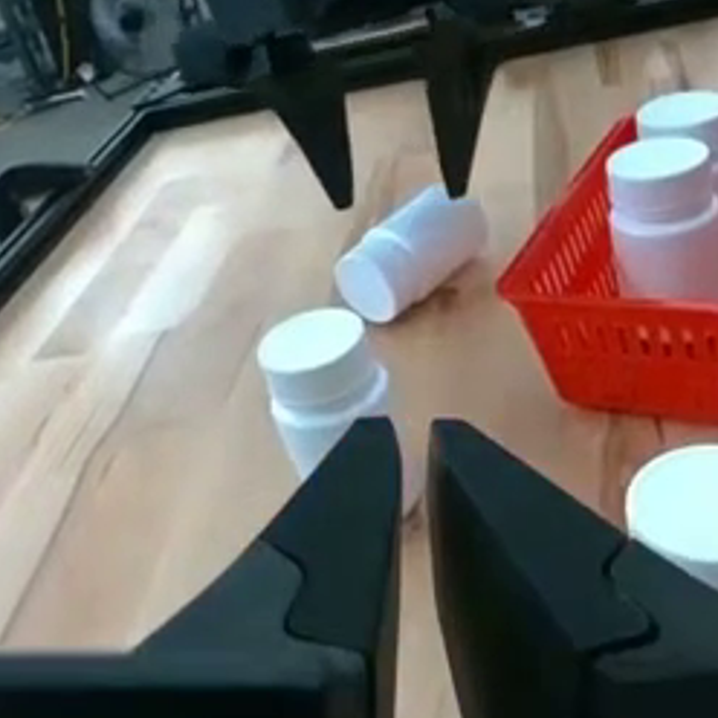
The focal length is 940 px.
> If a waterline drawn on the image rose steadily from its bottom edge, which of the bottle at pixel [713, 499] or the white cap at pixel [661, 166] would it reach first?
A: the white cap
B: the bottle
B
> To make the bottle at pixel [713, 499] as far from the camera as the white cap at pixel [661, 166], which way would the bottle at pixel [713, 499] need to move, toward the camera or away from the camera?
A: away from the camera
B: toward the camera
A
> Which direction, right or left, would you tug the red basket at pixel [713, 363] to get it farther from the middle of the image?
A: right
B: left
A
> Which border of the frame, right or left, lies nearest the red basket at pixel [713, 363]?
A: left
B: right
B
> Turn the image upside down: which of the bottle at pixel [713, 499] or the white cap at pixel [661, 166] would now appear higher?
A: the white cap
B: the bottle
B
